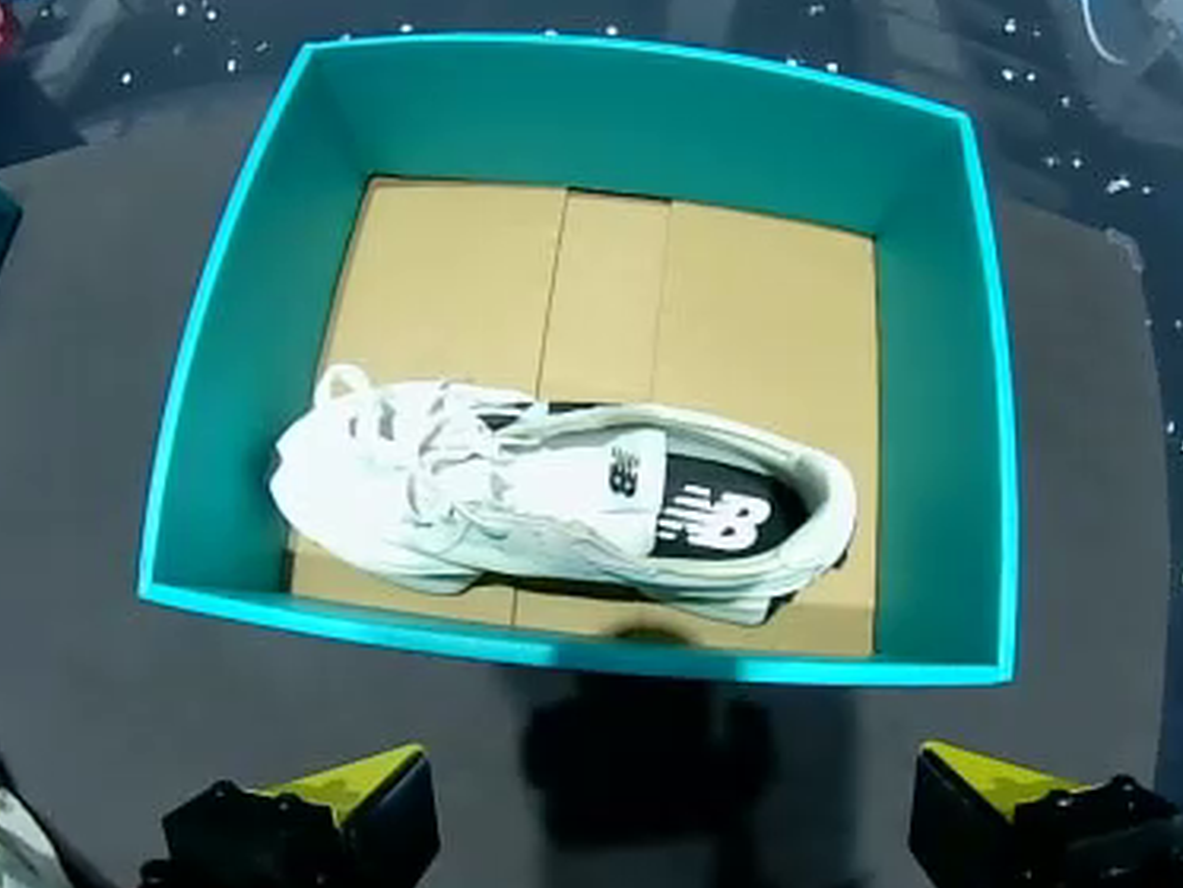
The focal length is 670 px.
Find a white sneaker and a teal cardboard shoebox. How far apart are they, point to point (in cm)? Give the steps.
White sneaker: at (550, 502), depth: about 27.9 cm
Teal cardboard shoebox: at (601, 122), depth: about 33.7 cm
Difference in the image plane: about 22.1 cm
Depth difference = 33.7 - 27.9 = 5.8 cm
Total distance = sqrt(difference in the image plane^2 + depth difference^2) = sqrt(22.1^2 + 5.8^2) = 22.8 cm
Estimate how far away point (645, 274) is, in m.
0.40
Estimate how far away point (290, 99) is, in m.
0.26
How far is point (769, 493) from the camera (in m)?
0.34
